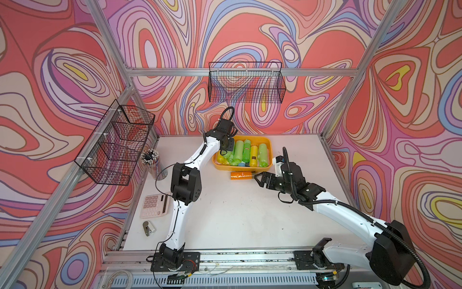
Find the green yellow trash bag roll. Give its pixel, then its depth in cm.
(253, 160), 99.0 cm
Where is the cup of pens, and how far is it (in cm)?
(150, 157), 91.3 cm
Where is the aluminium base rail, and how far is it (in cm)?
(227, 263), 75.1 cm
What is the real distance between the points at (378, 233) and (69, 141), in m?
0.95
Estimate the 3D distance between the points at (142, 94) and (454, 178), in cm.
133.5
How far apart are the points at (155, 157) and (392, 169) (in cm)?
106.2
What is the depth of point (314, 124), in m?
1.21
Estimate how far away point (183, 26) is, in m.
0.78
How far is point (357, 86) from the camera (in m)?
0.95
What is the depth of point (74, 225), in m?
0.62
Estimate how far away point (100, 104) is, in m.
0.75
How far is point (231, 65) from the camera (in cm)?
90.8
